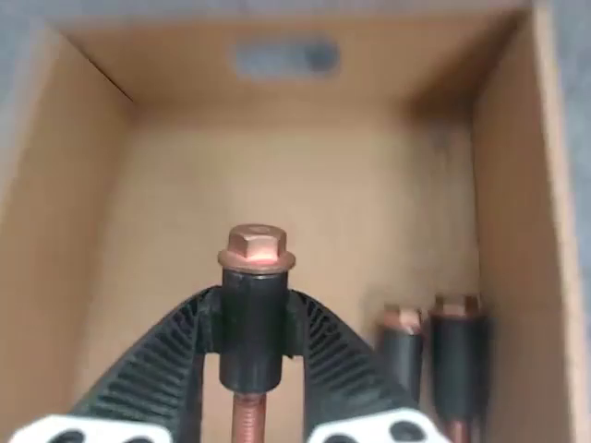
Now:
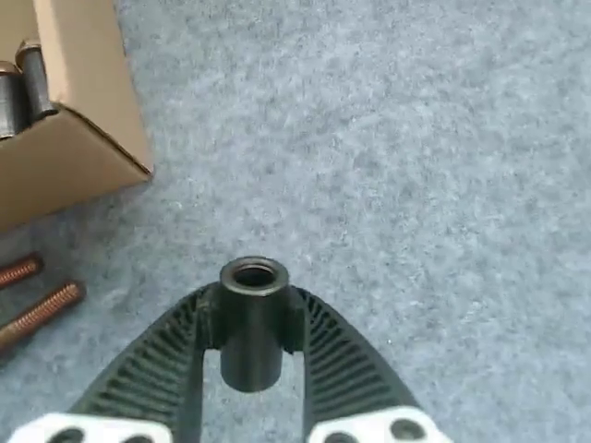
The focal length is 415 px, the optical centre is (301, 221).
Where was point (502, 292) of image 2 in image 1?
out of view
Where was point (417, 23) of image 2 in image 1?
out of view
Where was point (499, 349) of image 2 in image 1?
out of view
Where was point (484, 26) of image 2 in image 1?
out of view
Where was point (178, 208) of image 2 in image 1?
out of view
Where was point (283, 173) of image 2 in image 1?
out of view
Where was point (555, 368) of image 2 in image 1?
out of view
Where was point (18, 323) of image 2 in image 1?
out of view
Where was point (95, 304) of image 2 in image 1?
out of view
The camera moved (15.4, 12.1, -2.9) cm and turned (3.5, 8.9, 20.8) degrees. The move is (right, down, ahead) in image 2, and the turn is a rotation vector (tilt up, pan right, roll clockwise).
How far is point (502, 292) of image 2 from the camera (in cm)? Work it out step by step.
Match in image 1: out of view, so can't triangulate
Depth ≈ 15.6 cm
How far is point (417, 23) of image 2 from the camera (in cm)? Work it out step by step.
Match in image 1: out of view, so can't triangulate
Depth ≈ 18.7 cm
